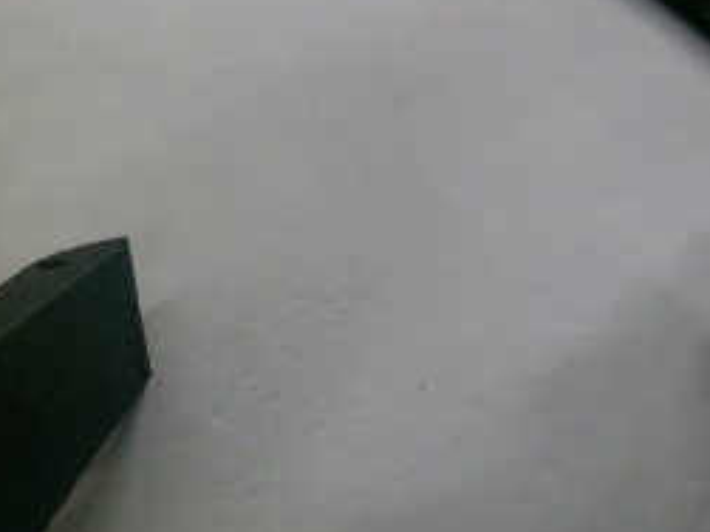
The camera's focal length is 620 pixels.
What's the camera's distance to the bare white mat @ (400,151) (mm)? The distance from the camera to the bare white mat @ (400,151) is 113 mm.
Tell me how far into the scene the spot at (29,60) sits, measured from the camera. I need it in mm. The camera's distance to the spot at (29,60) comes out to 126 mm.
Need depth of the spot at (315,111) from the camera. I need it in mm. Along the camera's viewing axis, the spot at (315,111) is 118 mm out.
